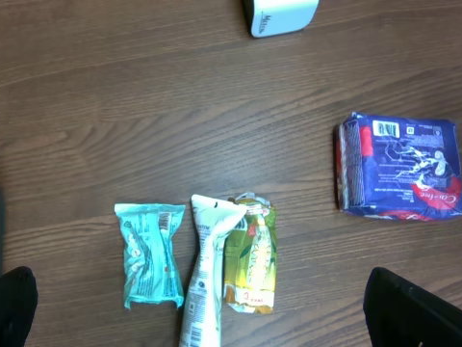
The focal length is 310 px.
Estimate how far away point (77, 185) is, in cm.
41.7
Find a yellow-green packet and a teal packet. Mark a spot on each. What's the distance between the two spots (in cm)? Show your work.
Yellow-green packet: pixel (249, 275), depth ≈ 35.8 cm
Teal packet: pixel (149, 221), depth ≈ 38.0 cm
Gap across the image ≈ 13.1 cm
Depth gap = 38.0 − 35.8 = 2.2 cm
Straight-line distance = √(gap across the image² + depth gap²) = √(13.1² + 2.2²) = 13.3 cm
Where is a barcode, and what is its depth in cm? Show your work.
Location: (384, 128)
Opposite edges: (374, 127), (398, 130)
Span in the image = √((398 − 374)² + (130 − 127)²) = 24 px
Actual span ≈ 3.0 cm
Depth = focal length × actual span / span in the image = 310 × 3.0 / 24 = 38.8 cm
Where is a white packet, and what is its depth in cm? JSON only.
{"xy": [218, 213], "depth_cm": 36.5}
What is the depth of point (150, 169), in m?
0.421
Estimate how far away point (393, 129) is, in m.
0.376
